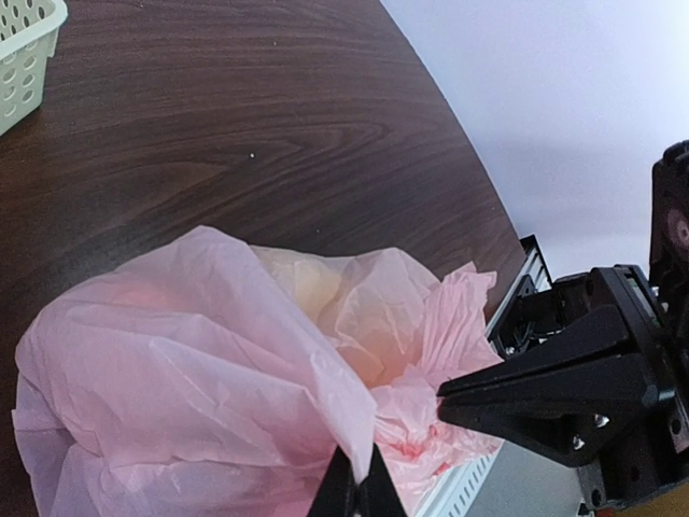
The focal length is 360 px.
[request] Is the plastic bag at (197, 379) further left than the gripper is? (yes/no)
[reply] Yes
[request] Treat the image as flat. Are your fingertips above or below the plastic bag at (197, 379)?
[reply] Below
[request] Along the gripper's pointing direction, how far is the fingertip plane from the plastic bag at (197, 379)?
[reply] Around 1.9 cm
